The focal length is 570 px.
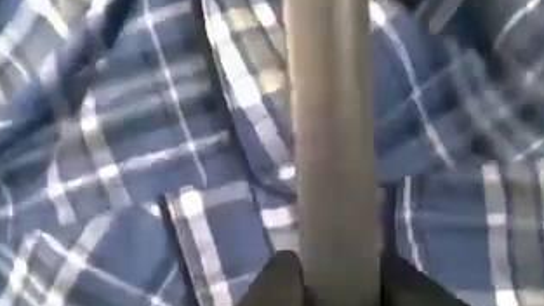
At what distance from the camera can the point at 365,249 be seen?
0.08m

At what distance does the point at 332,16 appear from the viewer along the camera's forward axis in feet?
0.26

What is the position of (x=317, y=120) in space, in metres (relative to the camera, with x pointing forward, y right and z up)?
(0.083, 0.007, 0.005)

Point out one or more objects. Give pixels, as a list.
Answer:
- thin grey hanger bar (327, 129)
- plaid shirt (47, 181)

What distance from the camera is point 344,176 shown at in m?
0.08

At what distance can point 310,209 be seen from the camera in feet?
0.28

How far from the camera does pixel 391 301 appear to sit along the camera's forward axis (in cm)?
8.1

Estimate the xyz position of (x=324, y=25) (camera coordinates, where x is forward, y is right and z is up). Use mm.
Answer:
(80, 7, 18)

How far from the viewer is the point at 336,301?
8.4 centimetres

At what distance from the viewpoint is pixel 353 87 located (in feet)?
0.27

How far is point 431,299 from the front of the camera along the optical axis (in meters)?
0.08
